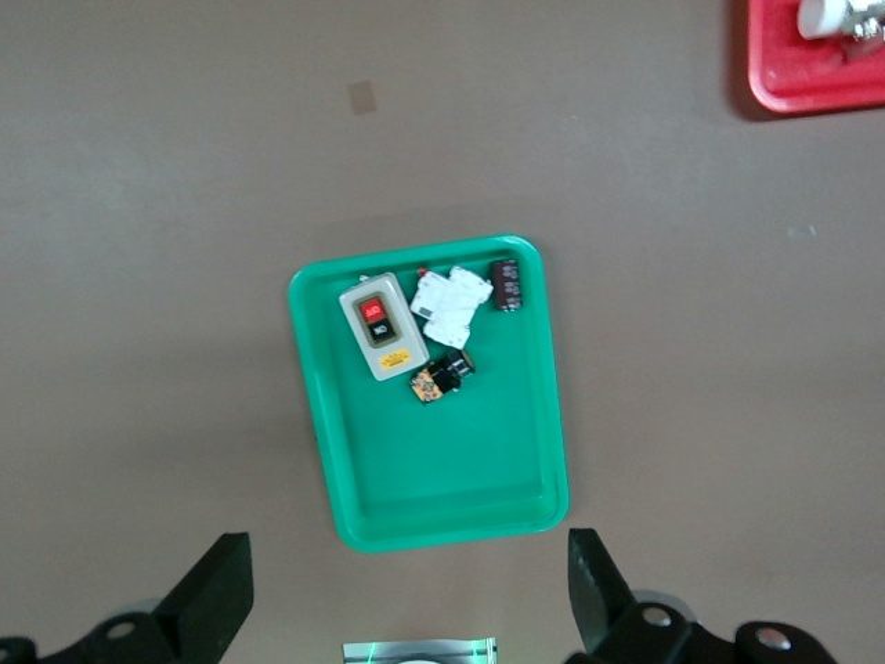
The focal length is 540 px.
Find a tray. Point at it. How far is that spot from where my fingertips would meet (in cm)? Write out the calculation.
Where the fingertips would meet: at (413, 540), depth: about 16.4 cm
Tray: at (465, 466), depth: about 61.4 cm
Ahead = object depth - fingertip depth = 61.4 - 16.4 = 45.0 cm
Right of the fingertips: about 3.1 cm
Down from the fingertips: about 8.5 cm
Straight-line distance = sqrt(ahead^2 + right^2 + down^2) = sqrt(45.0^2 + 3.1^2 + 8.5^2) = 45.9 cm
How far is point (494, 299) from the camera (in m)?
0.56
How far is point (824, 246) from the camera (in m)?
0.56
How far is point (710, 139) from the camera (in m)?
0.54
